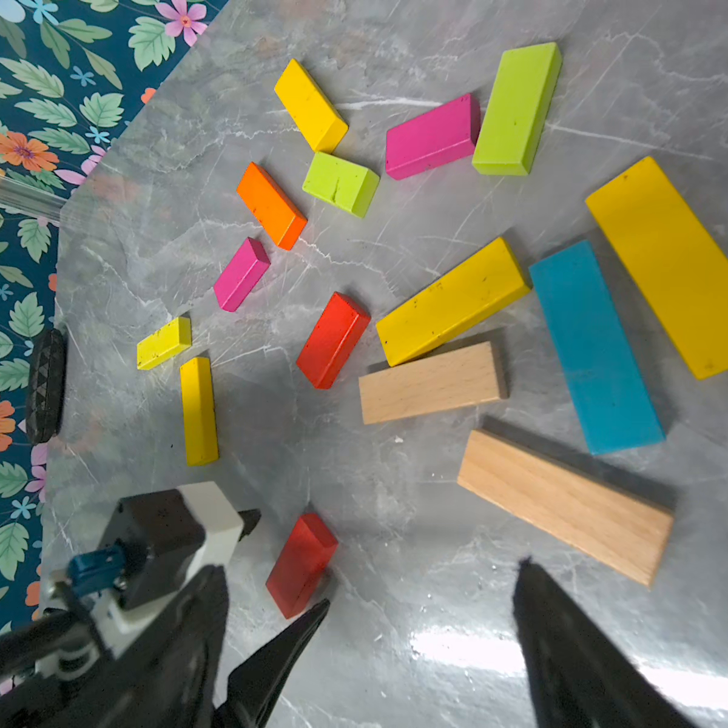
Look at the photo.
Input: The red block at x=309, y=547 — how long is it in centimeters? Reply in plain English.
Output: I'd guess 6.4 cm.
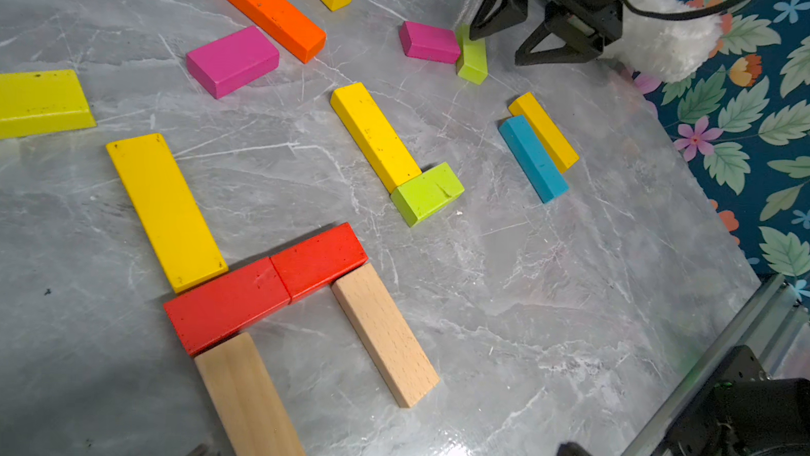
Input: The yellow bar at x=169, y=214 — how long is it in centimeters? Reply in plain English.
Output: I'd guess 9.1 cm.
